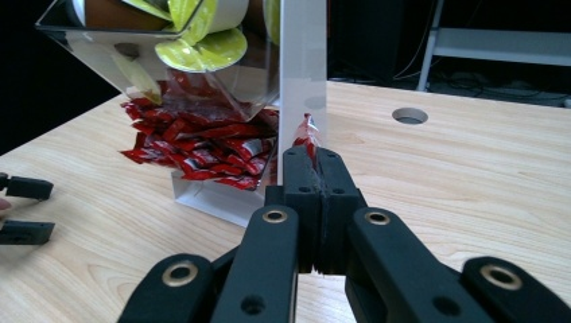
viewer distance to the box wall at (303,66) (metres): 0.240
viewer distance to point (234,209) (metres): 0.316
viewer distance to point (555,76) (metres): 1.729
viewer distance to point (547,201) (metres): 0.286
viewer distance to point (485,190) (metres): 0.305
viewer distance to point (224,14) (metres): 0.165
